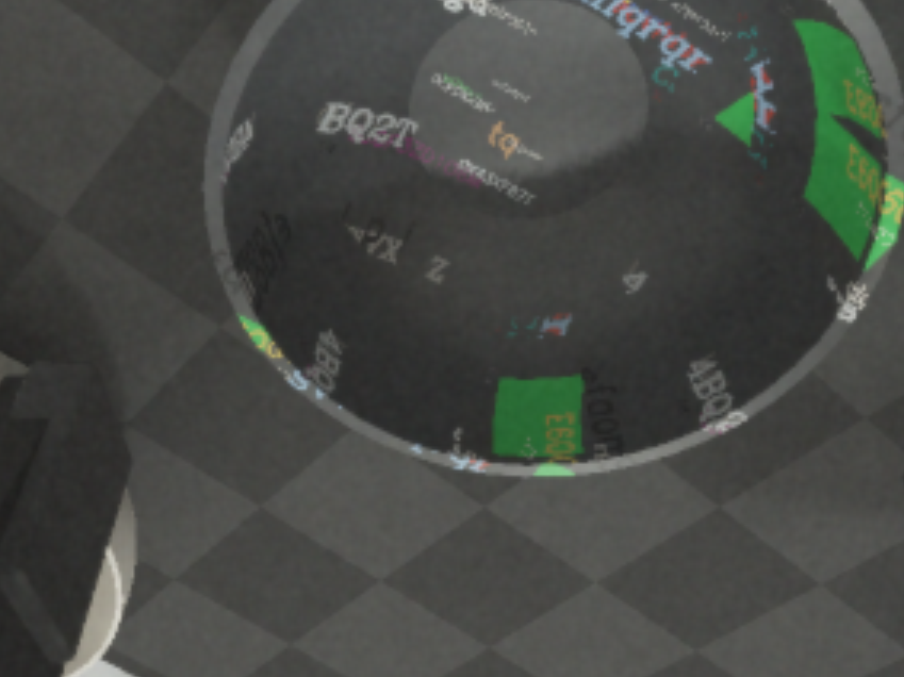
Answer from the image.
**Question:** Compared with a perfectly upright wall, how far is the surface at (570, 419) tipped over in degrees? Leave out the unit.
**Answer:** 8

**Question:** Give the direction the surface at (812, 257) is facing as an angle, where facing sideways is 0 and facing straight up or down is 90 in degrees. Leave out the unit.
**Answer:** 11

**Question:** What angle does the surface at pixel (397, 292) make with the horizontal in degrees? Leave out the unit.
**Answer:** 52

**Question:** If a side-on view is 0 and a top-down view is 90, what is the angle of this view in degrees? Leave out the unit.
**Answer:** 53

